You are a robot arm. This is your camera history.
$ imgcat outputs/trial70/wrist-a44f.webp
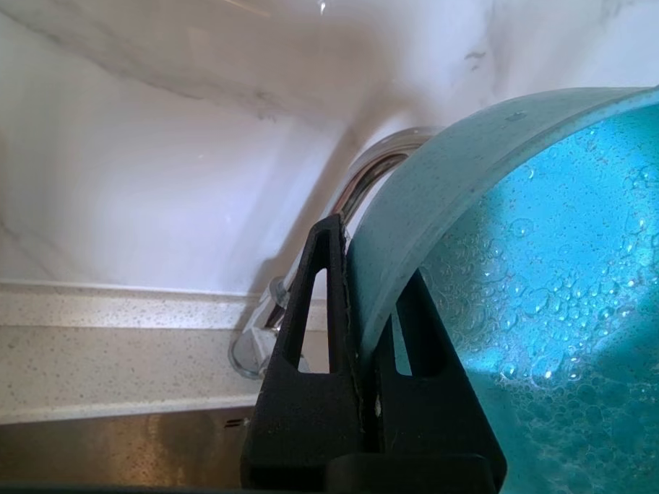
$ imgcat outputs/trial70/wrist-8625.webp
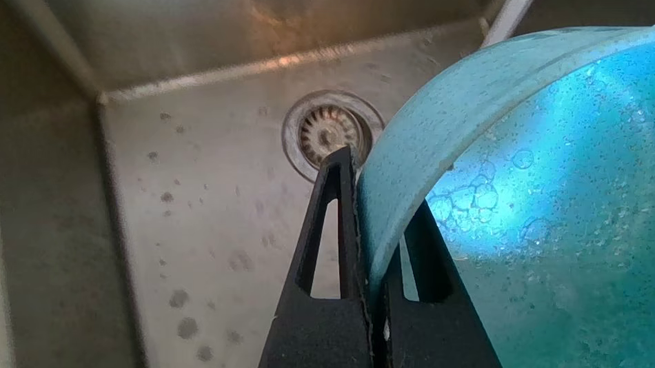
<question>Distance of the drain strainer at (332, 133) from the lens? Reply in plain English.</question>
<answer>Close to 49.5 cm.</answer>
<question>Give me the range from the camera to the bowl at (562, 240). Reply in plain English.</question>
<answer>Maybe 16.8 cm.</answer>
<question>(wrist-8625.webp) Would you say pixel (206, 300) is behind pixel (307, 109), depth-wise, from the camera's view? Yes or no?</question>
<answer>No.</answer>
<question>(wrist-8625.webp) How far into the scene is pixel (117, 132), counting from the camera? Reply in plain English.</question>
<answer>Somewhere near 45.4 cm.</answer>
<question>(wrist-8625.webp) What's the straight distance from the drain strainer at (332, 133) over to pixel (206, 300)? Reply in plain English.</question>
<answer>Close to 21.8 cm.</answer>
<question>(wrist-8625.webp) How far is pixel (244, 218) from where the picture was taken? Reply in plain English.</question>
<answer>It's about 45.1 cm away.</answer>
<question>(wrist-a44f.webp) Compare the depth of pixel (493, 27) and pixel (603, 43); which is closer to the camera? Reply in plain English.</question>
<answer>pixel (493, 27)</answer>
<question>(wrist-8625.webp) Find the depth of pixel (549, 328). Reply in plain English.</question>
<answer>Looks like 16.5 cm.</answer>
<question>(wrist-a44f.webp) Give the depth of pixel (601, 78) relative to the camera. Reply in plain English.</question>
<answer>It's roughly 55.0 cm from the lens.</answer>
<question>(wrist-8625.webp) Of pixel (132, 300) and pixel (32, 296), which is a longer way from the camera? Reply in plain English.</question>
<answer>Pixel (132, 300) is farther.</answer>
